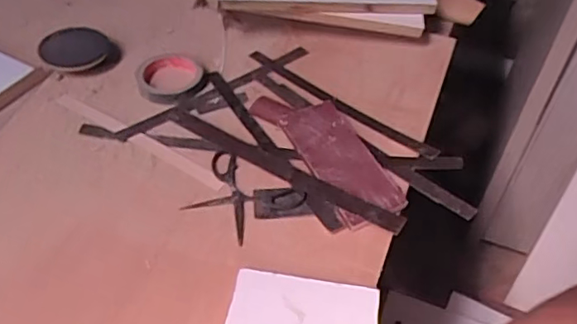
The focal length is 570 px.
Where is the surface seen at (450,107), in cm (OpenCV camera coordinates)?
(47.9, -16.3, 167.2)

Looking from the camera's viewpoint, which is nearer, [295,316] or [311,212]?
[295,316]

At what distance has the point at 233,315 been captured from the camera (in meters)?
0.551

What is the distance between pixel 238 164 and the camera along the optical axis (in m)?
0.701

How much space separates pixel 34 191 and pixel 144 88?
7.97 inches

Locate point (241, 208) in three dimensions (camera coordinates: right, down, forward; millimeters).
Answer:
(-55, 54, 656)

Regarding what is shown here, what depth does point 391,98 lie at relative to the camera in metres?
0.831

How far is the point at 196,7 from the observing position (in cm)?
88.5

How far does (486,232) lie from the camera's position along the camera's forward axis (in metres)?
1.585

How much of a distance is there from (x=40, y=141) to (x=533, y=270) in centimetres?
118.6

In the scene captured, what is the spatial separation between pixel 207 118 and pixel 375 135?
8.80 inches

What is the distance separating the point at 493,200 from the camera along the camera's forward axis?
5.012 feet

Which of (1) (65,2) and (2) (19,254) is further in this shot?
(1) (65,2)

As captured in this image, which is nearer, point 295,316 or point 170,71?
point 295,316

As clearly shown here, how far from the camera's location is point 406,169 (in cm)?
70.2

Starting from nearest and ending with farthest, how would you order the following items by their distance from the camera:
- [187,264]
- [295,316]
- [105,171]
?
[295,316] → [187,264] → [105,171]

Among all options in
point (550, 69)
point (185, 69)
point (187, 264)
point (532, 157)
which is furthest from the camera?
point (532, 157)

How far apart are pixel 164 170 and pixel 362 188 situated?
0.239 meters

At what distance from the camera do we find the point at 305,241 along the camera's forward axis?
2.054 feet

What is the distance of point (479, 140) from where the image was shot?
1848mm

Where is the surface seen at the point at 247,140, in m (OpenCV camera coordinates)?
(-0.054, -0.028, 0.735)

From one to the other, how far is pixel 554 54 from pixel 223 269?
34.26 inches

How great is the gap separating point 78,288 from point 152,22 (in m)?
0.466
